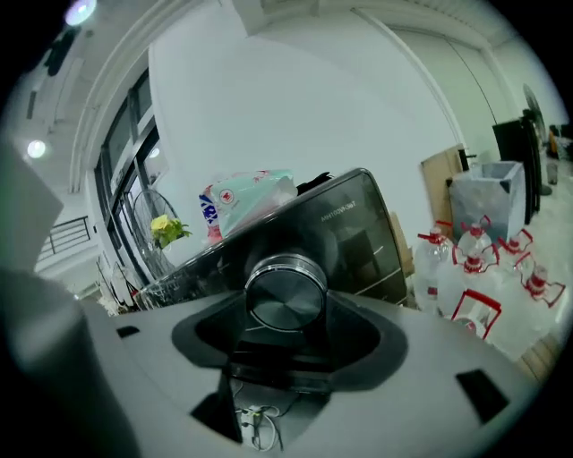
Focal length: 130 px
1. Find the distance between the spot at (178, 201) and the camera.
97.7 cm.
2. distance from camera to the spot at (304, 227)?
10.1 cm.
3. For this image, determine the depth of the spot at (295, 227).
10.2 cm.
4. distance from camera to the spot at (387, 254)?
9.8 cm.
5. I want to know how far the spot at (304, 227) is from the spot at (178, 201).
130.2 cm.
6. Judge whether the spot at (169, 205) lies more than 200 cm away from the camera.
No.
